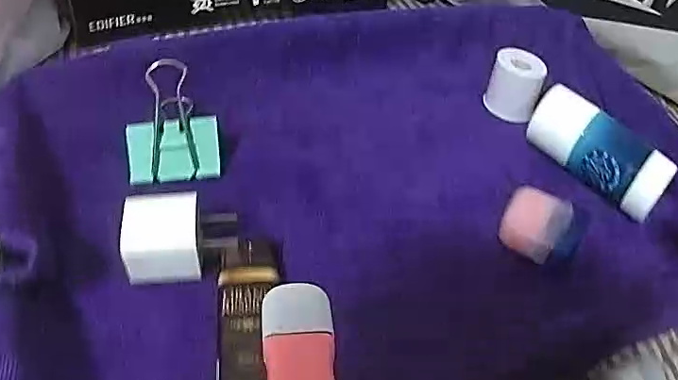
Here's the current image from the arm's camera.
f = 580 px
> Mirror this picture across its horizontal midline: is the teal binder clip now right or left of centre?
left
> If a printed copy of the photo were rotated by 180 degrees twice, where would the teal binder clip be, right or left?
left
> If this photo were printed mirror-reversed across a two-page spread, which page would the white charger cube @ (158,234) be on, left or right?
right
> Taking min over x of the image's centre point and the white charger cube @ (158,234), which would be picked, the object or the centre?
the object
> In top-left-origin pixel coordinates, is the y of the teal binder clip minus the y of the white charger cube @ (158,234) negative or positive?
negative
